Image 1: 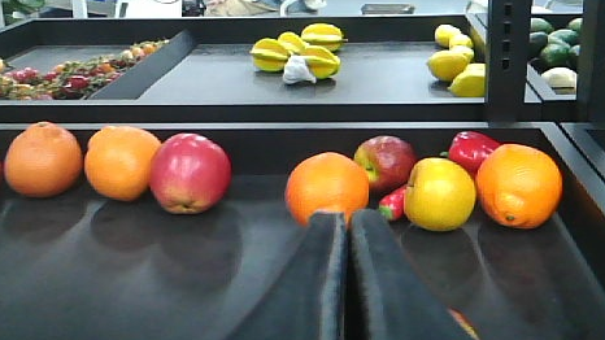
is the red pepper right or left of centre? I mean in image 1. Right
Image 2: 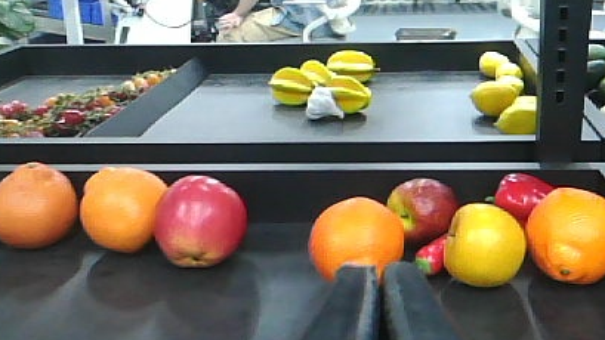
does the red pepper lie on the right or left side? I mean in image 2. Right
